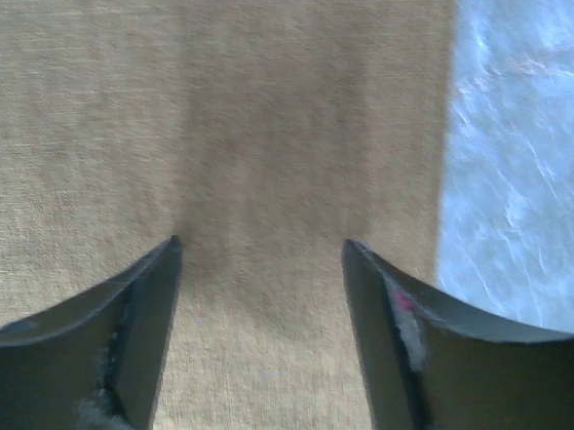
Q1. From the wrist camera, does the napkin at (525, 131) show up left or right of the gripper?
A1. right

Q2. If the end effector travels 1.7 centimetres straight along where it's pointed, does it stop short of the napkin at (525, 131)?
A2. yes

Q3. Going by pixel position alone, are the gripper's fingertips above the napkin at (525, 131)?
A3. no

